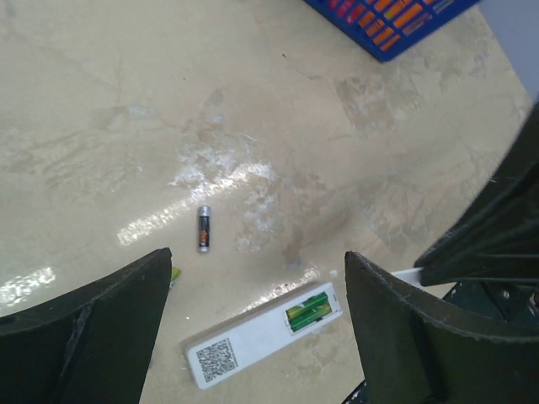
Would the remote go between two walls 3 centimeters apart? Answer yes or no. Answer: No
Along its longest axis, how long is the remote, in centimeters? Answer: 14.8 centimeters
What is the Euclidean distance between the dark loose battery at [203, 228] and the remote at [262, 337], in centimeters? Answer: 10.9 centimeters
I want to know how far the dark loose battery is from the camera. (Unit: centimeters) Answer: 29.8 centimeters
